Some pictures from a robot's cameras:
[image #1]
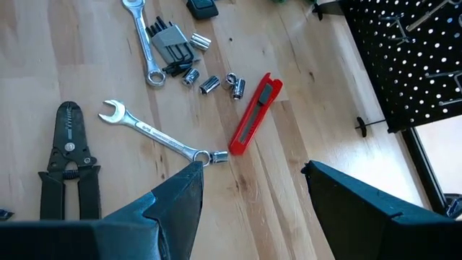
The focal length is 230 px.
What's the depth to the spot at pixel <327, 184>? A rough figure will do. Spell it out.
Nine centimetres
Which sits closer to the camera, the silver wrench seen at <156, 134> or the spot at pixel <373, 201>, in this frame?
The spot at pixel <373, 201>
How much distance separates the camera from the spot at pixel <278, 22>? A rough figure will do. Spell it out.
Forty-three centimetres
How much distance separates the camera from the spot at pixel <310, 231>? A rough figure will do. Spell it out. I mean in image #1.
Thirty-four centimetres
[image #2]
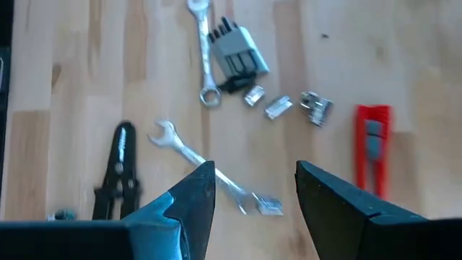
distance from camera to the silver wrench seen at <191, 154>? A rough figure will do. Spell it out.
Twenty-five centimetres
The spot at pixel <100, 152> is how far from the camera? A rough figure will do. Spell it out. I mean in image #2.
Twenty-six centimetres
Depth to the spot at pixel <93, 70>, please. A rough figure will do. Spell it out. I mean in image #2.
Twenty-seven centimetres
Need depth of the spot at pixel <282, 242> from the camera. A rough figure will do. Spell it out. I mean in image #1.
Thirty-two centimetres
